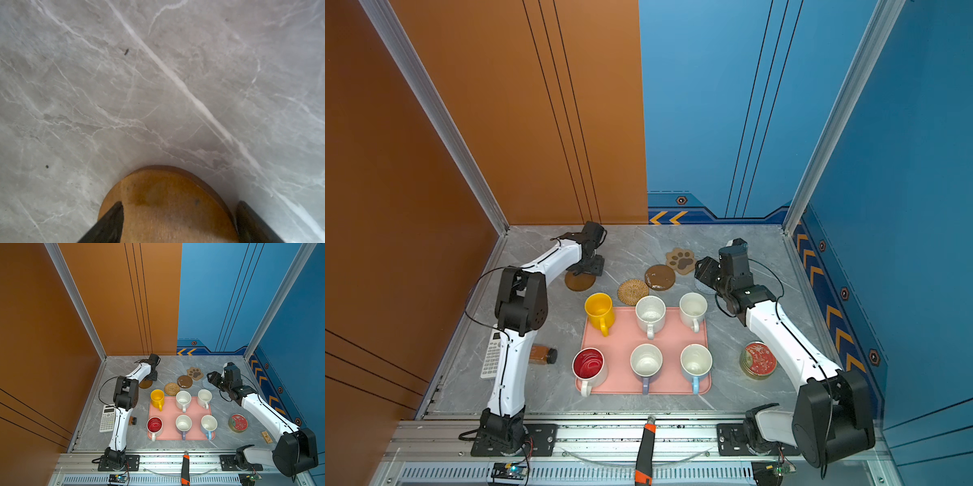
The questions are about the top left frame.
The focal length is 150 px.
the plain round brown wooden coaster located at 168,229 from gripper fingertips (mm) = 12
